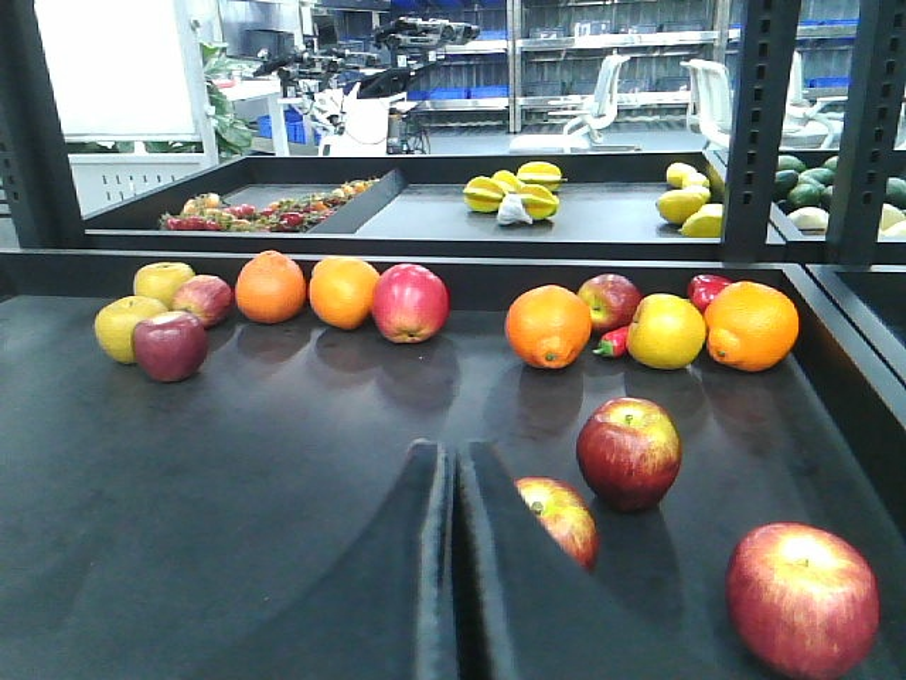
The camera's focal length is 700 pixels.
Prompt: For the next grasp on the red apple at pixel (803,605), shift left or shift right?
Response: Right, as far as I can tell.

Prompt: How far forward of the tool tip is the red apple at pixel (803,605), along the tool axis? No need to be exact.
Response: About 8in.

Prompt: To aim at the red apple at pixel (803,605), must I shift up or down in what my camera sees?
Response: Looks like down.

